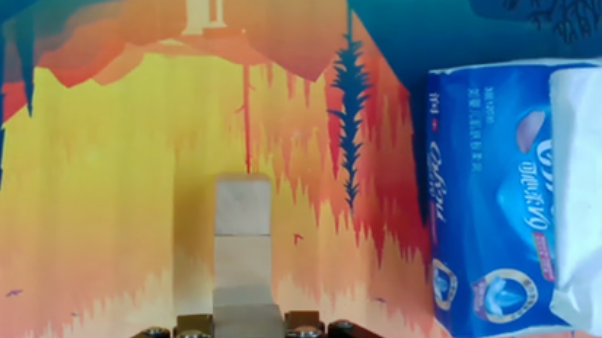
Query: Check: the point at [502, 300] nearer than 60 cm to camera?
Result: yes
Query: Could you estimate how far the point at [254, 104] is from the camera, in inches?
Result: 14 in
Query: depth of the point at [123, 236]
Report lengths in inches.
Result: 14 in
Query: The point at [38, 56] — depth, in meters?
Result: 0.34 m
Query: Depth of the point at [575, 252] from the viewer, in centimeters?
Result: 34 cm
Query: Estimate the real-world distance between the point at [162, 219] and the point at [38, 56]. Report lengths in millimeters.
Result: 109 mm
